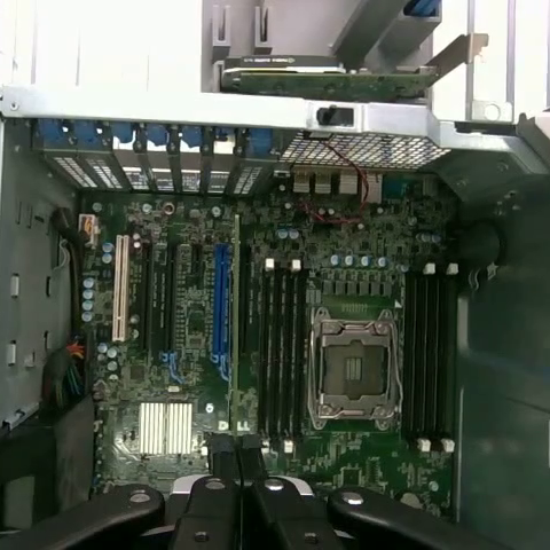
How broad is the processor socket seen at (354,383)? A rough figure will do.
around 8 centimetres
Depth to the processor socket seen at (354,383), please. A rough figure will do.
around 38 centimetres
